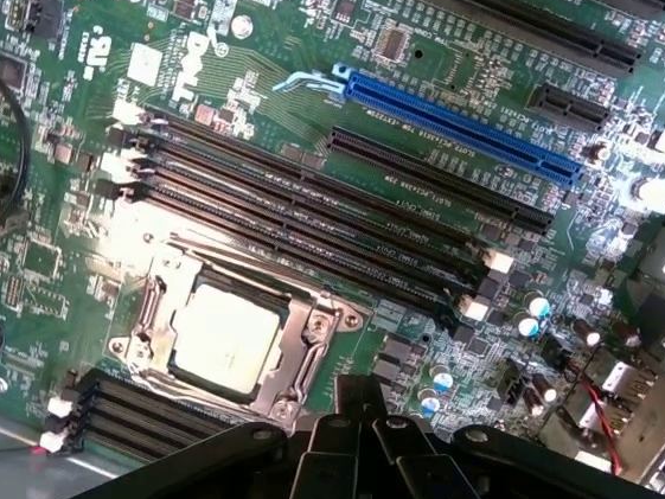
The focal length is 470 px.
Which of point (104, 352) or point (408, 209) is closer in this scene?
point (408, 209)

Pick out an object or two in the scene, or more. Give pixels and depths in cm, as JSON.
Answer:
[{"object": "green motherboard", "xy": [238, 81], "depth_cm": 18.0}, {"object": "metal-framed socket", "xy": [313, 328], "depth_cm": 19.4}, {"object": "cpu", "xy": [223, 338], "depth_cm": 19.8}]

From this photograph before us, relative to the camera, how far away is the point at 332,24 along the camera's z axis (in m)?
0.173

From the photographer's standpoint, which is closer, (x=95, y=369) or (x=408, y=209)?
(x=408, y=209)

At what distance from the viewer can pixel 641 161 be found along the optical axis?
6.93 inches

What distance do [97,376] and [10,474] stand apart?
0.057m

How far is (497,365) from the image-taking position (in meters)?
0.199

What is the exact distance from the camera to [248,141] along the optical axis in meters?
0.185

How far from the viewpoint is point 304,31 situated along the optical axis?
0.174 metres

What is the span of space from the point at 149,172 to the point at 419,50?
11.3cm

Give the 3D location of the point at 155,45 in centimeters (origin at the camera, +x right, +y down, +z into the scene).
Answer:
(-6.8, -7.9, 17.9)

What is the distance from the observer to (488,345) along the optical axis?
0.198m

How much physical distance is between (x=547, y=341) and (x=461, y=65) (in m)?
0.116

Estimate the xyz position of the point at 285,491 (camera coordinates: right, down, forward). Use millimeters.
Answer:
(-10, 53, 101)

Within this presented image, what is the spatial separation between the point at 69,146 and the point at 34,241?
47 millimetres

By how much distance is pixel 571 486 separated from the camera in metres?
0.084

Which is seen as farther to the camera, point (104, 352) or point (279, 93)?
point (104, 352)

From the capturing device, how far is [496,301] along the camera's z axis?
19.3 centimetres
